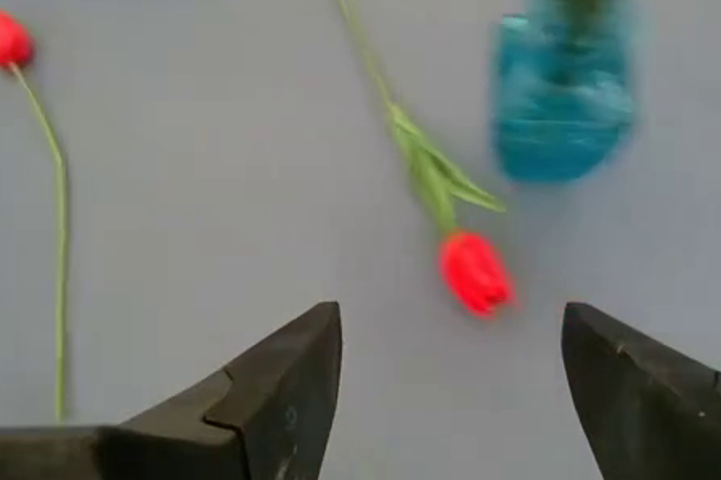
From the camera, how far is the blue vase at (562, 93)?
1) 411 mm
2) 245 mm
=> 2
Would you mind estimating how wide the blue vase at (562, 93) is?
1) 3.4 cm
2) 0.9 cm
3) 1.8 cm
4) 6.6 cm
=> 4
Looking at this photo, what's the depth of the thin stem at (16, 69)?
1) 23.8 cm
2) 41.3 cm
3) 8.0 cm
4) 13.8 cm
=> 2
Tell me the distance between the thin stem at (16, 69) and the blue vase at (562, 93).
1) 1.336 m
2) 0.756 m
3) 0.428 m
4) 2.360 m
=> 3
